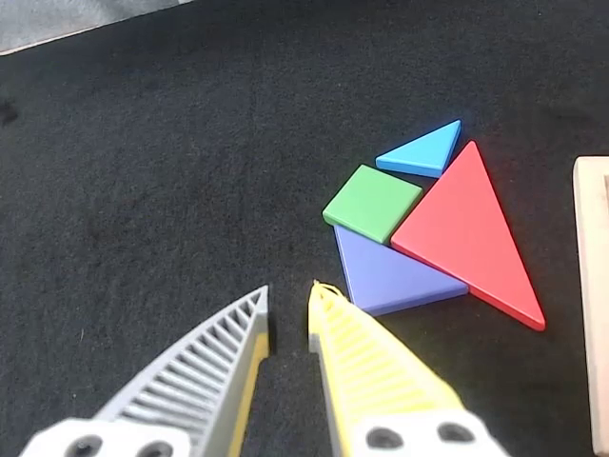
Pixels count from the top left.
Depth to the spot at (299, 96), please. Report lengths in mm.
279 millimeters or so.
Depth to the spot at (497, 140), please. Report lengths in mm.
220 millimeters or so.
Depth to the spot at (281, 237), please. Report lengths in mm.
225 millimeters or so.
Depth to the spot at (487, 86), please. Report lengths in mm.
241 millimeters or so.
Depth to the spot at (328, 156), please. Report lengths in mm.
246 millimeters or so.
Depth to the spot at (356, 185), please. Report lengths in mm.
214 millimeters or so.
